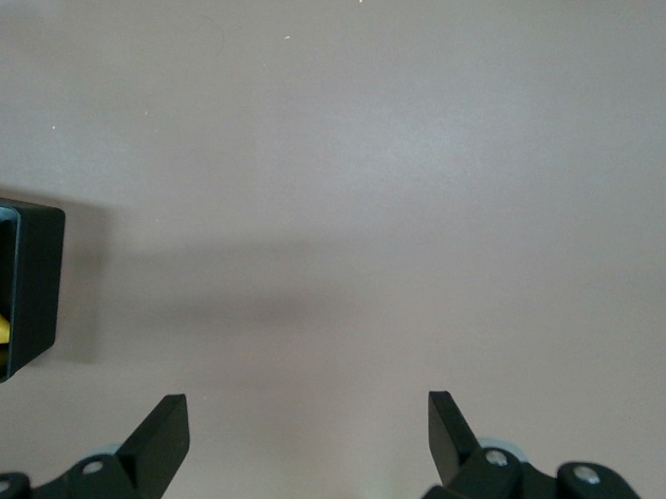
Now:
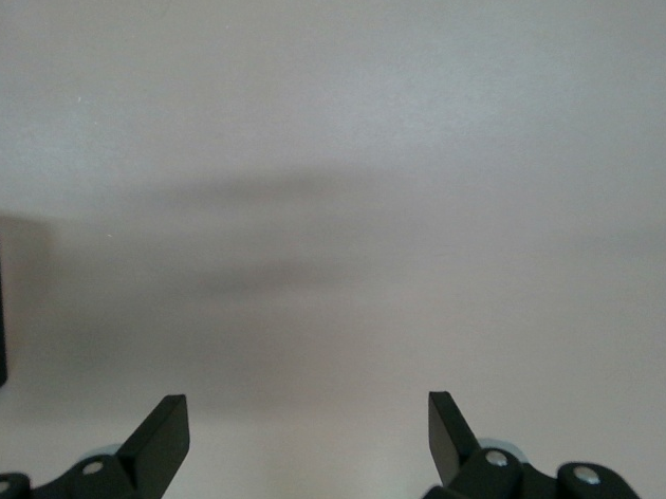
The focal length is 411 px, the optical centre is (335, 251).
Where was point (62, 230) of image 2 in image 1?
[119, 215]
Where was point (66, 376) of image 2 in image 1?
[104, 342]
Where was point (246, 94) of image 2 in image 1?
[277, 115]
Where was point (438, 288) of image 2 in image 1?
[419, 271]
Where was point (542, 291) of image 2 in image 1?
[501, 276]
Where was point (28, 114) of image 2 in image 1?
[104, 123]
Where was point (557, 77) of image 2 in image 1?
[507, 113]
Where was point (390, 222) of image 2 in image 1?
[383, 217]
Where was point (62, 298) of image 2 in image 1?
[111, 272]
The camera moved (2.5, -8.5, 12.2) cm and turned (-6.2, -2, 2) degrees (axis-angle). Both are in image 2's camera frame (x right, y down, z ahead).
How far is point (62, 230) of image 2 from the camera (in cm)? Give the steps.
In image 1: (119, 215)
Lens distortion: small
Corrected for the turn = (119, 215) rotated by (6.2, 2, -2) degrees = (132, 178)
Parallax in x = 132 − 62 = 70 px
Pixels from centre = 132 − 335 = -203 px
Depth = (focal length × move right − pixels from centre × move ahead) ÷ parallax = (411 × 2.5 − (-203) × 12.2) ÷ 70 = (1027.5 − (-2476.6)) ÷ 70 = 3504.1 ÷ 70 = 50.1 cm
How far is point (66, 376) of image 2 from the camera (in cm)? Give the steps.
In image 1: (104, 342)
Lens distortion: small
Corrected for the turn = (104, 342) rotated by (6.2, 2, -2) degrees = (129, 302)
Parallax in y = 302 − 376 = -74 px
Pixels from centre = 302 − 251 = 51 px
Depth = (focal length × move down − pixels from centre × move ahead) ÷ parallax = (411 × (-8.5) − 51 × 12.2) ÷ (-74) = (-3493.5 − 622.2) ÷ (-74) = -4115.7 ÷ (-74) = 55.6 cm
